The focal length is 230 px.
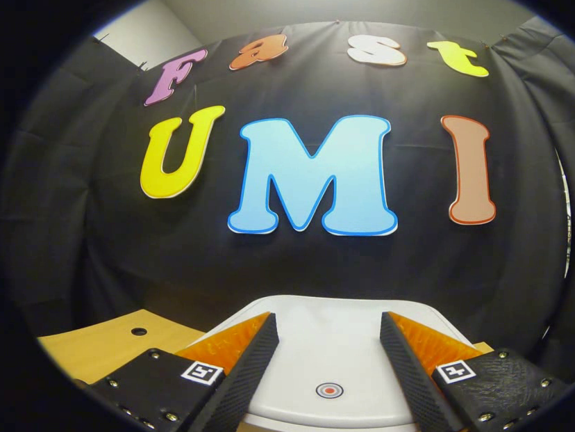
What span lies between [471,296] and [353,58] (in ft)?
2.687

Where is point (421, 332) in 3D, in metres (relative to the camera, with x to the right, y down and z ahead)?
(0.078, 0.081, 0.100)

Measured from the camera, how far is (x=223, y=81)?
0.587 meters

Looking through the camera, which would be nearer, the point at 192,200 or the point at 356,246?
the point at 356,246

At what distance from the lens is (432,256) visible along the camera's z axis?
1.312ft

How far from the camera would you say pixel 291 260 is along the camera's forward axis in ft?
1.501

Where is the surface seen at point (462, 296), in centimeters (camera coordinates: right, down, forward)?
(41.4, 22.4, 38.2)

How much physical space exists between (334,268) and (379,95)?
0.484 metres

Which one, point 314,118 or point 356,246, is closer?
point 356,246

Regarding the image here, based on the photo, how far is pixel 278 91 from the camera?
0.518m

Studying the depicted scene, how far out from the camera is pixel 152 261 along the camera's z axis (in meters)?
0.573

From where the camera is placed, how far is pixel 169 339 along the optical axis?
487mm

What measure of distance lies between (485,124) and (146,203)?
990 mm

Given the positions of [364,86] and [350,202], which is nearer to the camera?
[350,202]

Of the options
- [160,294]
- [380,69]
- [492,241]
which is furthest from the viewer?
[160,294]

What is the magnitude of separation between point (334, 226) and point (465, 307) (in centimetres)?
42.0

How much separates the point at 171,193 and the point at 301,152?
0.365 meters

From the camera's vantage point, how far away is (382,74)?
45.7 cm

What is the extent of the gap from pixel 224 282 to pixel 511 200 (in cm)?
76.6

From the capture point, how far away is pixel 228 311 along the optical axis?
20.16 inches

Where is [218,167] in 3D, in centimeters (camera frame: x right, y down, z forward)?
(-17.3, -13.4, 52.0)

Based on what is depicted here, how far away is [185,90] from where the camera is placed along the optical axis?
631 mm

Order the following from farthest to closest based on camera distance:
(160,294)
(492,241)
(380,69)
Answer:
(160,294)
(380,69)
(492,241)
